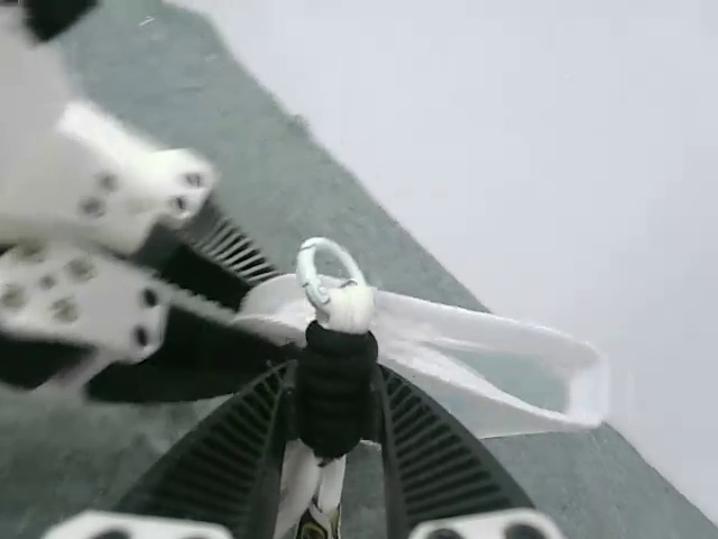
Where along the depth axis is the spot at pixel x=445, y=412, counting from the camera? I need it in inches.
~4 in
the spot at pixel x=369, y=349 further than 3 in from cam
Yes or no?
yes
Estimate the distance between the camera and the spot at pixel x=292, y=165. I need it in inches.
~21 in
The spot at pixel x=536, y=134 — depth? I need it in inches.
~19 in
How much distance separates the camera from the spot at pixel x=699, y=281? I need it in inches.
~16 in
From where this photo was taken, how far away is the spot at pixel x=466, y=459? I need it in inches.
~4 in
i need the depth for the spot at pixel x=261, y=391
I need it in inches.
~5 in
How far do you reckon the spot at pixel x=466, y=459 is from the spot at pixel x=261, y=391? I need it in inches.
~2 in
